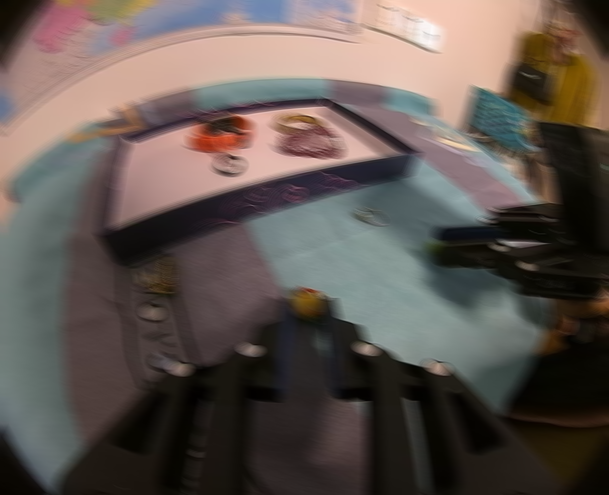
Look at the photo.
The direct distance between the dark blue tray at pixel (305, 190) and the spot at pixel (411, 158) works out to 131 mm.
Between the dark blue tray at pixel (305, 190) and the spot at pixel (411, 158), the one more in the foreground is the dark blue tray at pixel (305, 190).
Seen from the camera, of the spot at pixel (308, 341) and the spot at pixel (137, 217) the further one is the spot at pixel (137, 217).
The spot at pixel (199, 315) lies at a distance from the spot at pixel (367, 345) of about 93 mm.
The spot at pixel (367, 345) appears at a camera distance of 79 mm.
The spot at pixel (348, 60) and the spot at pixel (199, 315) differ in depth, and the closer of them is the spot at pixel (199, 315).
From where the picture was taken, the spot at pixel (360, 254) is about 162 mm away.
